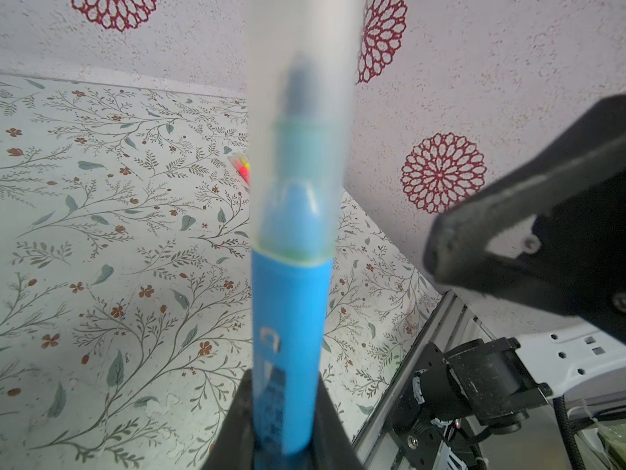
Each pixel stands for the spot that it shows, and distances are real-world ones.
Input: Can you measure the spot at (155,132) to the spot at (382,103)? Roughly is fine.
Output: I'd say 53 centimetres.
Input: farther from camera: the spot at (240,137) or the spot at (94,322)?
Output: The farther one is the spot at (240,137).
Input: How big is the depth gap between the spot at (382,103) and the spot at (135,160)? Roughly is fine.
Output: by 27 centimetres
